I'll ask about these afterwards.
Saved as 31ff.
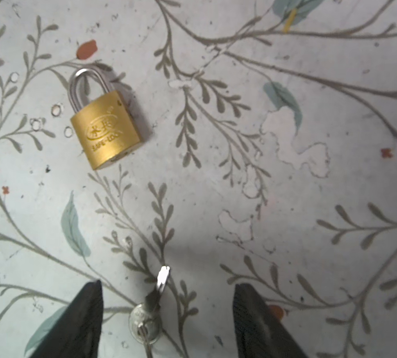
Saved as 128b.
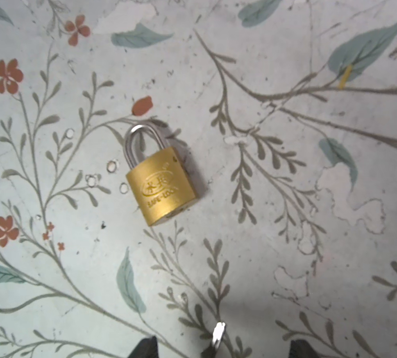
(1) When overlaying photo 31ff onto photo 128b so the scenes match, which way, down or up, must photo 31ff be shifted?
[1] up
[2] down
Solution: 2
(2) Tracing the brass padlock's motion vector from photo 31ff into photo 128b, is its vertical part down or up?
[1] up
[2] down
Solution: 2
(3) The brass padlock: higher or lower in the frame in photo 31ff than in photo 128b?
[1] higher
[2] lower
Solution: 1
